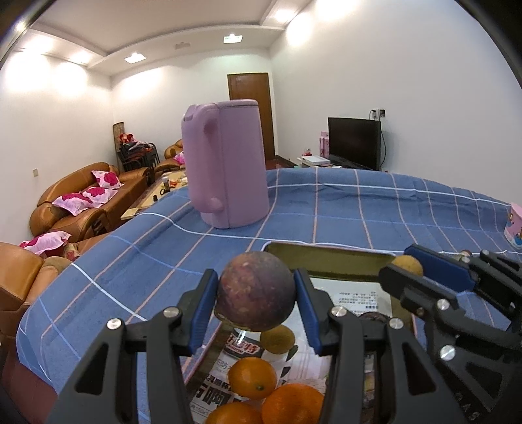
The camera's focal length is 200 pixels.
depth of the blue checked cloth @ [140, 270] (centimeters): 24.2
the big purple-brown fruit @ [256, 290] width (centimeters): 4.2
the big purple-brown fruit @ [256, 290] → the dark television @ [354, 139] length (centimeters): 190.3
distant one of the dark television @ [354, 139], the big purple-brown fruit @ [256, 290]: dark television
